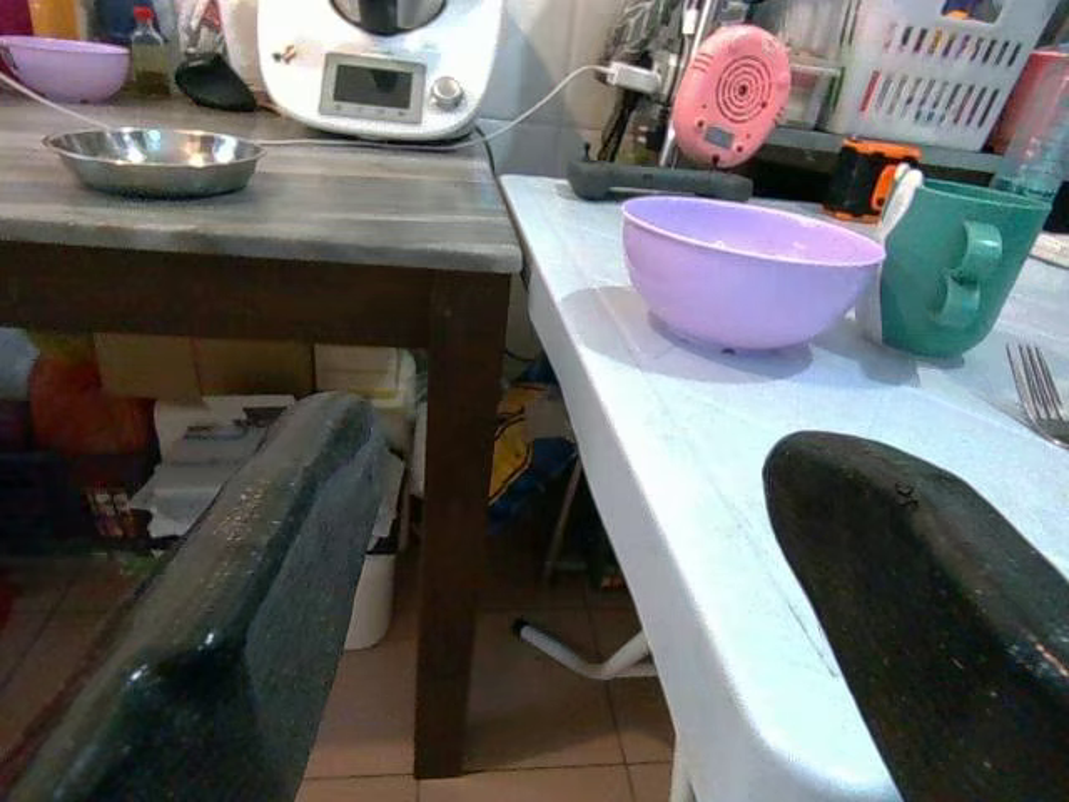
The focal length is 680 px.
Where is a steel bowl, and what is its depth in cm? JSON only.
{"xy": [142, 149], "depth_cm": 59.1}
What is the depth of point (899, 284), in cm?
38.2
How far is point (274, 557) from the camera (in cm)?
6.3
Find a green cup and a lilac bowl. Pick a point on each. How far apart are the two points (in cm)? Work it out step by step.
Green cup: pixel (959, 241), depth ≈ 35.1 cm
Lilac bowl: pixel (747, 276), depth ≈ 31.9 cm
Offset in the image plane ≈ 12.4 cm
Depth offset = 35.1 − 31.9 = 3.2 cm
Distance = √(offset in the image plane² + depth offset²) = √(12.4² + 3.2²) = 12.8 cm
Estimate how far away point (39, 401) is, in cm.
104.0
